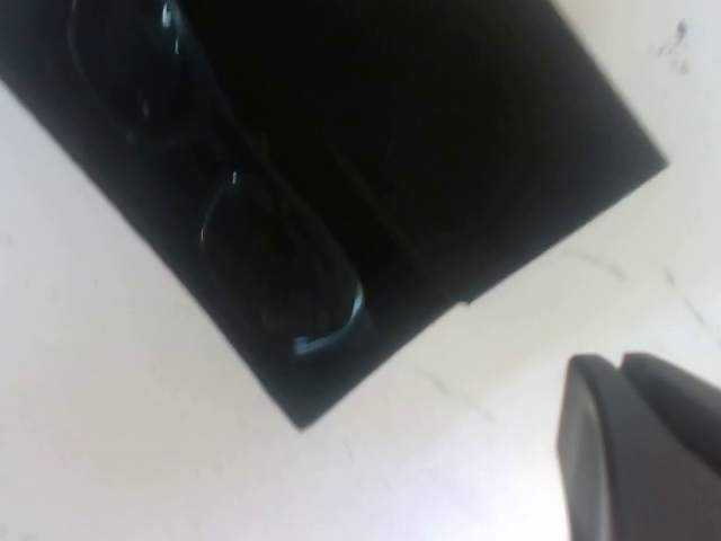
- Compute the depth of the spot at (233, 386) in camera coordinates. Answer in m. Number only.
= 0.248
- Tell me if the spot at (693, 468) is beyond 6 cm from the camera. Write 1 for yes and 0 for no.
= 1
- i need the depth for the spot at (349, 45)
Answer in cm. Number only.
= 22.2
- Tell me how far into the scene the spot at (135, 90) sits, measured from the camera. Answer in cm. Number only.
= 23.1
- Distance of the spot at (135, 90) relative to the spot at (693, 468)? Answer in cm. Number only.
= 20.7
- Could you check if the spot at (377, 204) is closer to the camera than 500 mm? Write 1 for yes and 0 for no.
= 1
